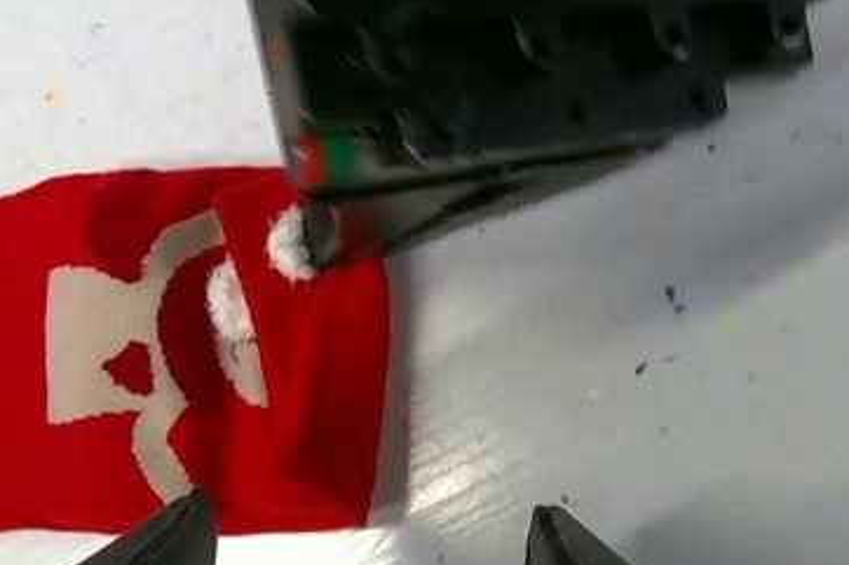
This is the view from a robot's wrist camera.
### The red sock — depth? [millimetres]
213

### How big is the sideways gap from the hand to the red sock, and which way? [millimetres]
87 left

